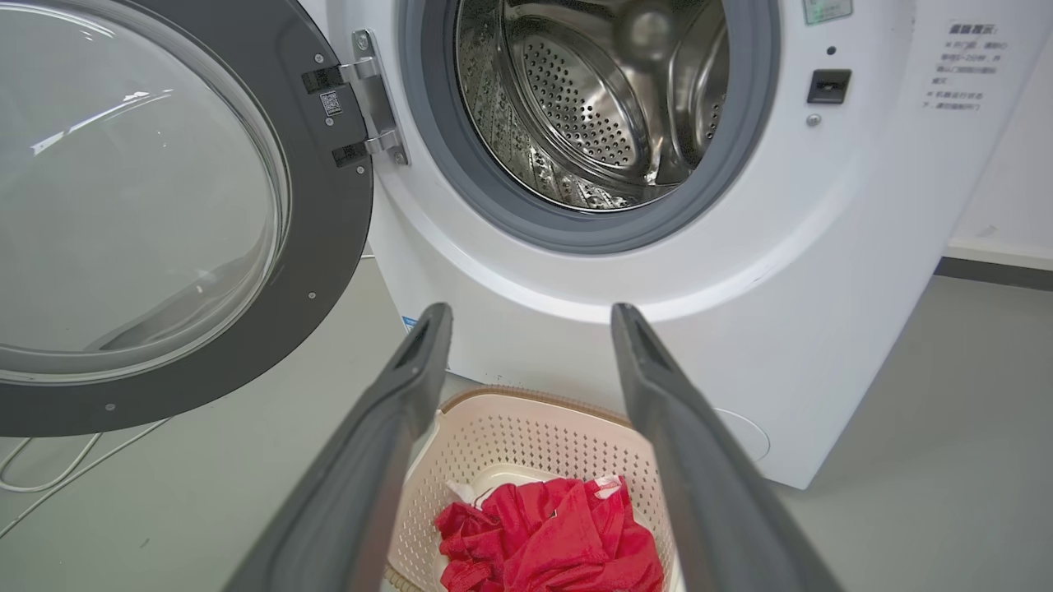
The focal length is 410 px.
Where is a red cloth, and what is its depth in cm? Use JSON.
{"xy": [554, 539], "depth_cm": 42.9}
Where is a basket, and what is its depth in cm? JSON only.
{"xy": [517, 437], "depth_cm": 56.4}
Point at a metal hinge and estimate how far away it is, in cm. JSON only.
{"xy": [364, 72], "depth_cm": 42.6}
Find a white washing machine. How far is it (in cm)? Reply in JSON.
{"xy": [766, 196], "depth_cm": 33.1}
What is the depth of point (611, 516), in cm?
46.2
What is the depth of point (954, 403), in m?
0.582
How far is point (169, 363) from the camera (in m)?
0.389
